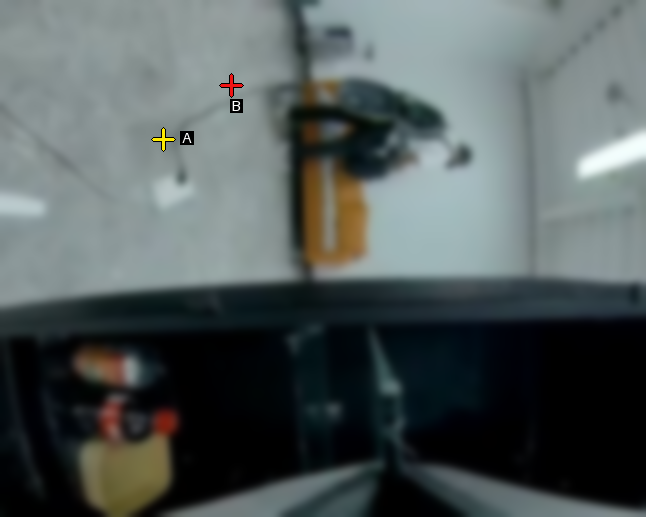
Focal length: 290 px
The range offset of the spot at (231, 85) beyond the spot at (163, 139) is 0.53 metres.
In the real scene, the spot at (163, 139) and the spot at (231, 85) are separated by 0.73 metres, point to point.
